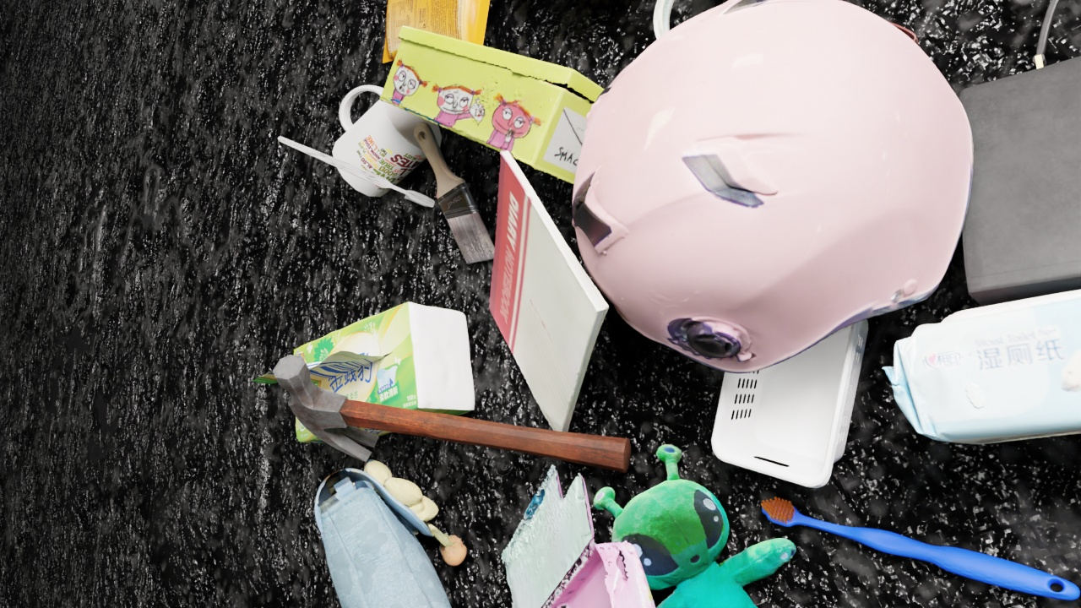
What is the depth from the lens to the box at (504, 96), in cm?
67.6
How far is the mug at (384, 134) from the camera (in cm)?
81.6
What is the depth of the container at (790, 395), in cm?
51.6
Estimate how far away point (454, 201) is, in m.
0.745
